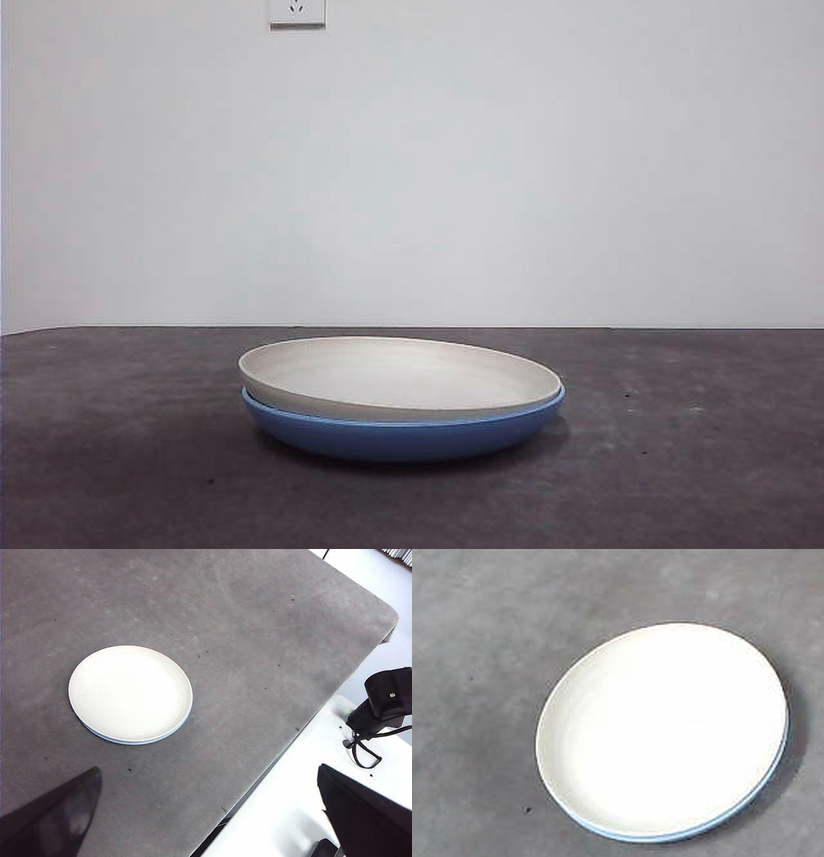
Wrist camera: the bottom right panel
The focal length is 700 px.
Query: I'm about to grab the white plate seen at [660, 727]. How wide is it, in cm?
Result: about 20.5 cm
